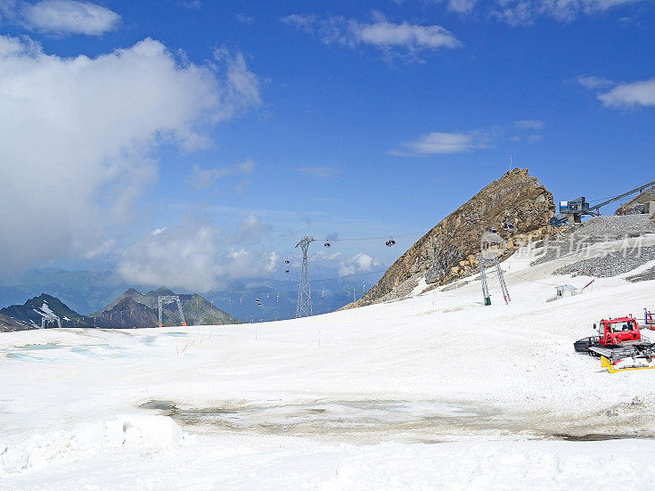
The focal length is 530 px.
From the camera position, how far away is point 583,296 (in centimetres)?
4251

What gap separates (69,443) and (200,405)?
883 centimetres

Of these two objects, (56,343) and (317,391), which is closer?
(317,391)

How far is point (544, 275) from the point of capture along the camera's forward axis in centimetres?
6427

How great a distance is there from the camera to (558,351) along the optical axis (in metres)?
27.5

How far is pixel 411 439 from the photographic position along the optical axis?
53.8 feet

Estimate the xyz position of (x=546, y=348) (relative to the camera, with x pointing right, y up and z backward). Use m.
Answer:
(11.63, -5.49, -28.29)

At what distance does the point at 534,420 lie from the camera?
18645 mm

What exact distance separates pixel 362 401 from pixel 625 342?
13.6 metres

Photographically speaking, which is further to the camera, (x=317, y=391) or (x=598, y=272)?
(x=598, y=272)

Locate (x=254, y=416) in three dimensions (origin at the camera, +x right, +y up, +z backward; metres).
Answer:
(-2.89, -6.76, -20.91)

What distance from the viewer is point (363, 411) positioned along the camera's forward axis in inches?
831

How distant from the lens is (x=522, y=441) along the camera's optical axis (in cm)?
1476

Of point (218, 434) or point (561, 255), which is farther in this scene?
point (561, 255)

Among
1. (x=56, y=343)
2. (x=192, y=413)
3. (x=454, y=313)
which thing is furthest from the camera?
(x=454, y=313)

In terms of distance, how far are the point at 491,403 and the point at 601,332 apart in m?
9.74

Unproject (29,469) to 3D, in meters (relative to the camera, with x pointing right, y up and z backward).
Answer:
(-7.53, -5.66, -13.33)

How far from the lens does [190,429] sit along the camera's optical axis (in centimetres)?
1913

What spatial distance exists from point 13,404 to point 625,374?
2673cm

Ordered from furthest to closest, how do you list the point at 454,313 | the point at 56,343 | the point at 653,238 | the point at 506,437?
the point at 653,238
the point at 454,313
the point at 56,343
the point at 506,437

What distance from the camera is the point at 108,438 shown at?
14994 millimetres

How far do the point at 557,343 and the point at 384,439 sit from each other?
54.2ft

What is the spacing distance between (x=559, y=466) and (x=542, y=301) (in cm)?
4306
